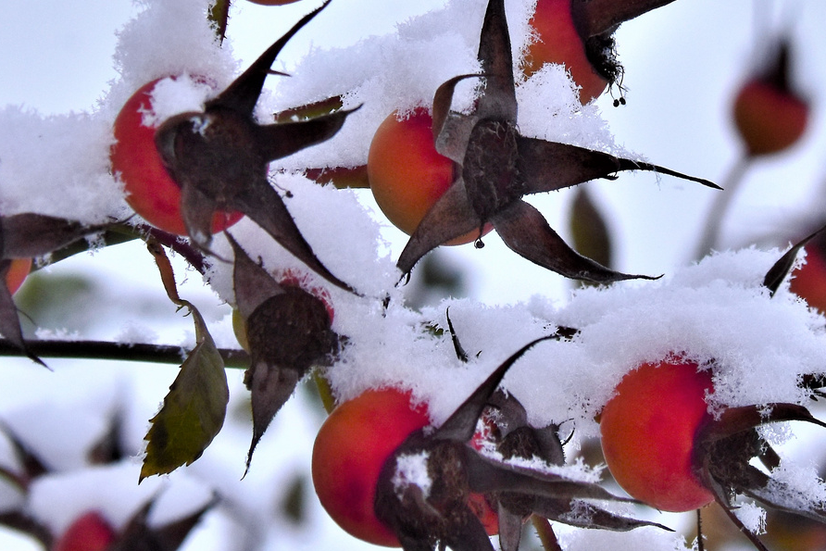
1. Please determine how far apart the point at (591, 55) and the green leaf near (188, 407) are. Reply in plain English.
My estimate is 5.5 centimetres.
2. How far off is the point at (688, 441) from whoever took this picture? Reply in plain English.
Around 18.1 centimetres.
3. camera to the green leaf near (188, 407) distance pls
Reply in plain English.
Roughly 18.6 centimetres.
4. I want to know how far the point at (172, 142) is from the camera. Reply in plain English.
The point at (172, 142) sits about 17.4 centimetres away.
